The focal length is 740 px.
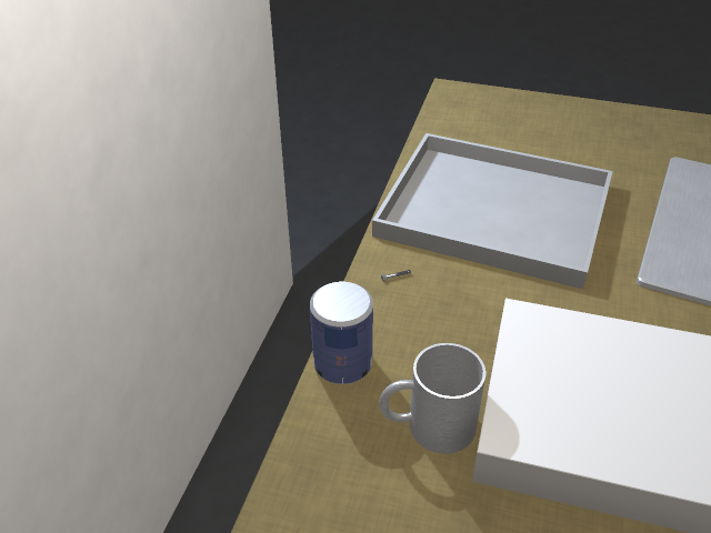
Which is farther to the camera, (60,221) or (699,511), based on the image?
(60,221)

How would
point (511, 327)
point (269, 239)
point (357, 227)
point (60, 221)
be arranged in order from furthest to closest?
point (357, 227)
point (269, 239)
point (60, 221)
point (511, 327)

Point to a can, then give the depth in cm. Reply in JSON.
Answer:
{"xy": [342, 332], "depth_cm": 83.9}

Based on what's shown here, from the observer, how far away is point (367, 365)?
2.956ft

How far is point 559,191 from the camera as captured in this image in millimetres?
1196

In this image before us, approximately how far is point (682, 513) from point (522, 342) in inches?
9.72

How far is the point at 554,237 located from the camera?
3.642ft

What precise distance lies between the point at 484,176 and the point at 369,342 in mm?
470

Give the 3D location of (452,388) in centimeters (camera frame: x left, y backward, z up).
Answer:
(-11.4, -86.7, -14.3)

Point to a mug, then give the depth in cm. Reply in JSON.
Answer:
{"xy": [438, 412], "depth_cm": 78.4}

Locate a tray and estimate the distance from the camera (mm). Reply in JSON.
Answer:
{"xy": [497, 209], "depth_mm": 1162}

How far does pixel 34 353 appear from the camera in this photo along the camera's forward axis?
3.167ft

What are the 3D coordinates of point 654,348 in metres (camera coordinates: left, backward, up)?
(-0.354, -0.873, -0.097)

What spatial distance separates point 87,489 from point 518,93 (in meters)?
1.048

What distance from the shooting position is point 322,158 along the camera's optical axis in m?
2.479

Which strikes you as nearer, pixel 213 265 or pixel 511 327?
pixel 511 327

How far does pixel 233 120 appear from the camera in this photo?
1438 mm

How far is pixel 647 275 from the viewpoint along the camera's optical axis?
103.2 centimetres

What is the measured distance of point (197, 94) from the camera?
1.270m

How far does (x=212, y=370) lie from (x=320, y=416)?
0.753 meters
